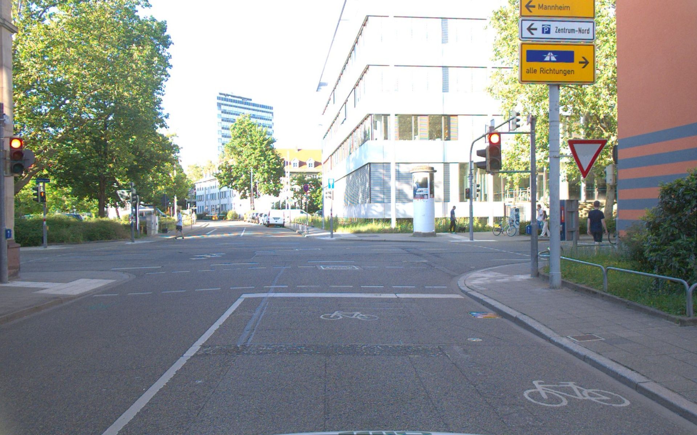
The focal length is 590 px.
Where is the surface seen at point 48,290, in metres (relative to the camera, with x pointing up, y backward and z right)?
(-1.61, -12.92, -6.74)

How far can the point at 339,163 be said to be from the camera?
71711 millimetres

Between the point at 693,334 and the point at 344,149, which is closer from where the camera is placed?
the point at 693,334

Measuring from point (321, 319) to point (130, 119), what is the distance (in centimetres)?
2953

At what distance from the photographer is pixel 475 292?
1159 centimetres

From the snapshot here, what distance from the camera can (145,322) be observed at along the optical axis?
8770 mm

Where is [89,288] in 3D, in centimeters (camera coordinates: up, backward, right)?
(-163, -1338, -603)

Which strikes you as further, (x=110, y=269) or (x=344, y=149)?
(x=344, y=149)

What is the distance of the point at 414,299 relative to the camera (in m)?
10.9

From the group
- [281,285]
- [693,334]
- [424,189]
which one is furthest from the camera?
[424,189]

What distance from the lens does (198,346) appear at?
7.02 meters

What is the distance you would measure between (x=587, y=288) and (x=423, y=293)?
3040mm

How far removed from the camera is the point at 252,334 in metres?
7.59

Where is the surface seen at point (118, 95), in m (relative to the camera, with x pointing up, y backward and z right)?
(6.54, -33.90, -13.62)

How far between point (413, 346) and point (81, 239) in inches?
1238

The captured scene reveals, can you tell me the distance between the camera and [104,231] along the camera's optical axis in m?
35.4

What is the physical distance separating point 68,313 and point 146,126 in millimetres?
26788

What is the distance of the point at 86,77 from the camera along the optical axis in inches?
1227

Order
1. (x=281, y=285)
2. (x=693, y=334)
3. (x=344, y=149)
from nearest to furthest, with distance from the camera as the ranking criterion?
(x=693, y=334) < (x=281, y=285) < (x=344, y=149)

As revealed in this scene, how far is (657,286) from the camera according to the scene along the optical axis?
9333 mm

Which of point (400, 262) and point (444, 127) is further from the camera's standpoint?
point (444, 127)

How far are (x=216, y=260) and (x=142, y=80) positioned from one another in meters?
17.4

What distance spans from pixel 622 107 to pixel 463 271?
6.75 m
